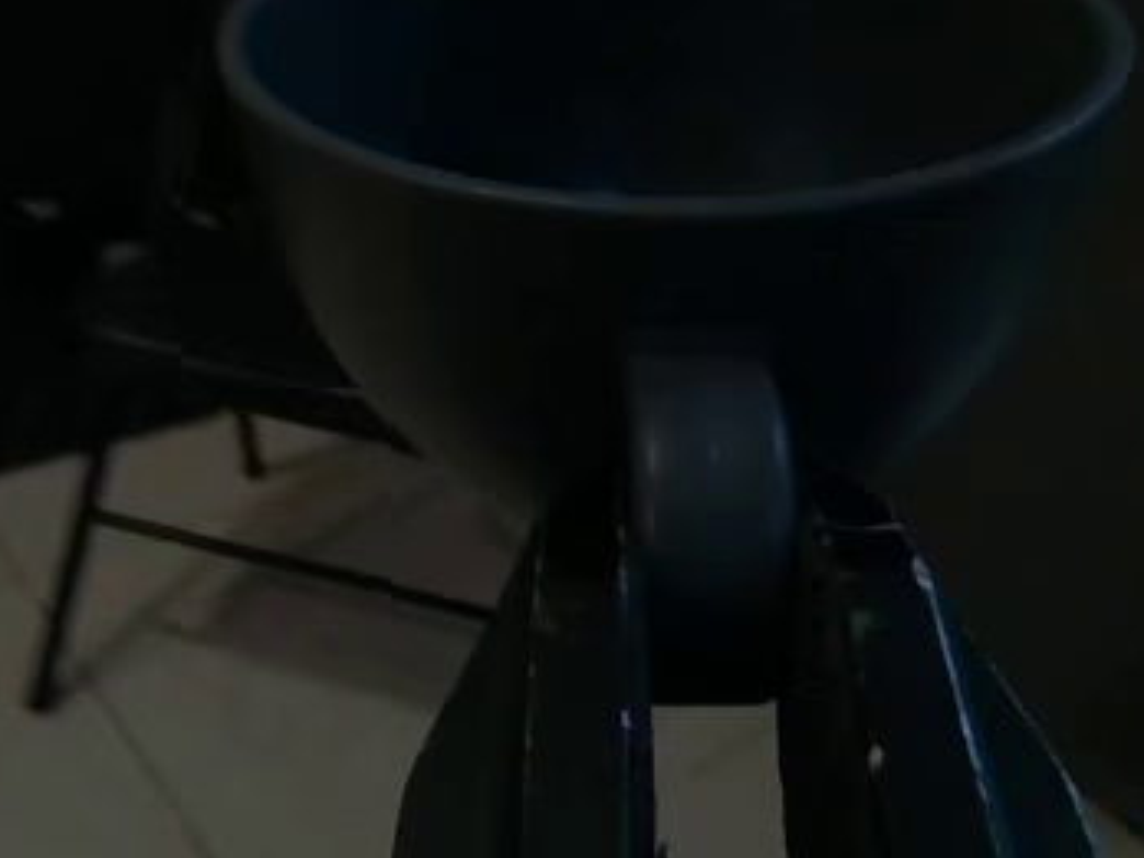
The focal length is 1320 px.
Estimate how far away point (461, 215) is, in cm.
9.8
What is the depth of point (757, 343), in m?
0.100
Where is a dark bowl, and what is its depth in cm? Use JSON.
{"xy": [576, 123], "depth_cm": 17.9}
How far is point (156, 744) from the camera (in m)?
0.969
